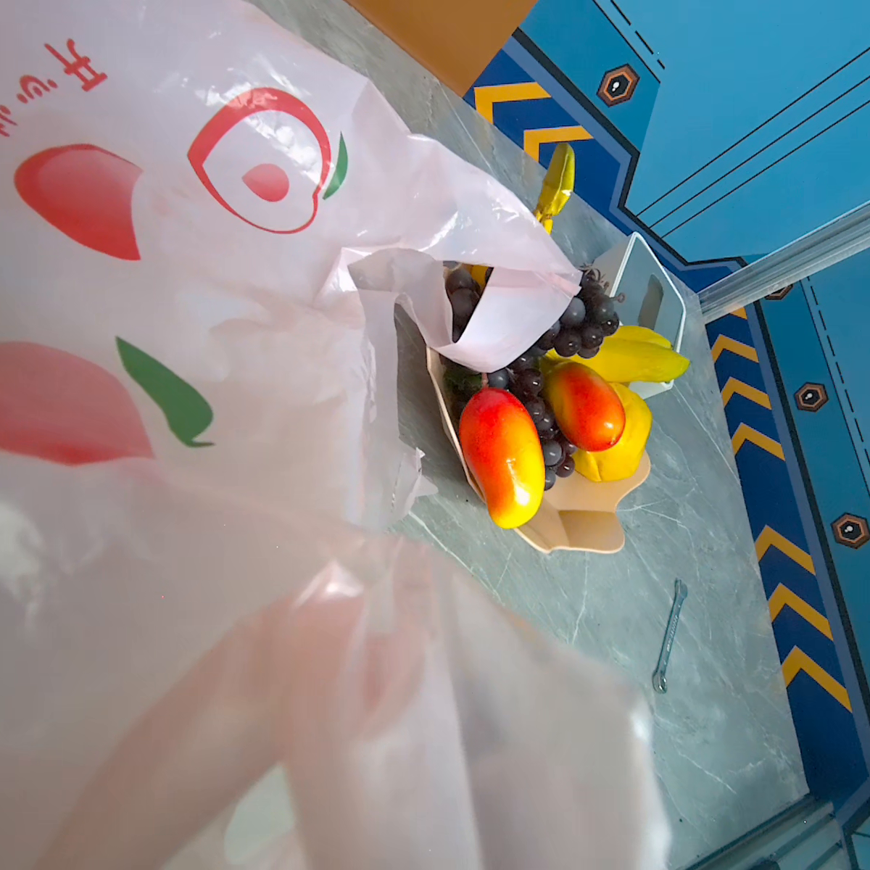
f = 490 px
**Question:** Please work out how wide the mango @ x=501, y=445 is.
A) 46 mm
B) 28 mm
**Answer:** A

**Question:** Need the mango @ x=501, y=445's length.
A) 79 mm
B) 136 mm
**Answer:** A

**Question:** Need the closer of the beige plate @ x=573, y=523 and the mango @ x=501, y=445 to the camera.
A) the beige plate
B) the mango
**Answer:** B

